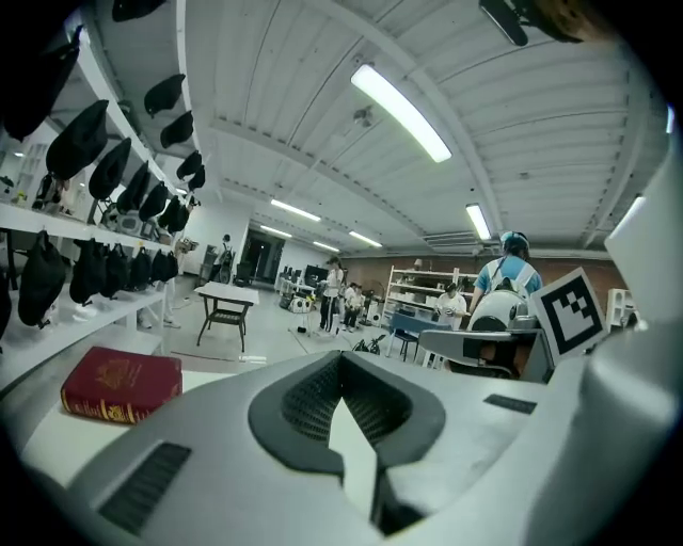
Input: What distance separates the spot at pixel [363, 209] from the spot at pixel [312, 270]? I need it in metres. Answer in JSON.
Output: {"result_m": 2.393}
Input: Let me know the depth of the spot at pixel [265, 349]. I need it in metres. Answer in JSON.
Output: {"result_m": 1.936}
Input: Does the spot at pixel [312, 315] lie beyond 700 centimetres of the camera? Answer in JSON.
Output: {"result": false}
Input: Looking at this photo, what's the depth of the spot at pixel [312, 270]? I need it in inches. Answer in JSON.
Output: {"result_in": 195.1}
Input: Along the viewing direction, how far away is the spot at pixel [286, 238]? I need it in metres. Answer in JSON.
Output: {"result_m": 4.817}
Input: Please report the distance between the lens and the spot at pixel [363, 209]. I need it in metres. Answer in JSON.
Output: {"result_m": 3.664}
